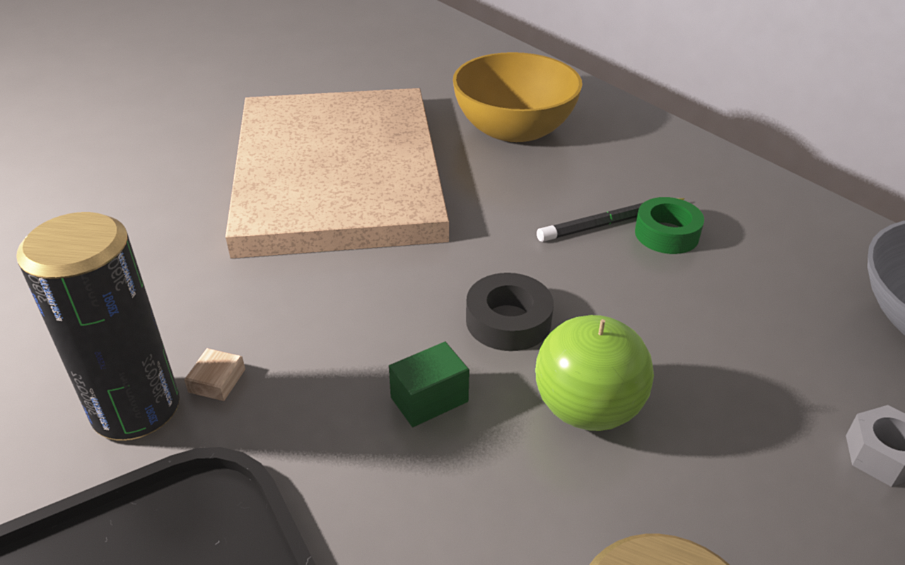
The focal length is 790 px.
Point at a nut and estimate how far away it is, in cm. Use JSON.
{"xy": [875, 451], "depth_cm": 44.6}
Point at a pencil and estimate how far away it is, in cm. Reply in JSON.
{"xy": [588, 222], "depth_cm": 62.8}
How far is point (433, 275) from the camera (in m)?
0.591
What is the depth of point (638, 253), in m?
0.613
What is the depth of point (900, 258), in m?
0.574
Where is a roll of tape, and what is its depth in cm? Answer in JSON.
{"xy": [505, 327], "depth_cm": 52.1}
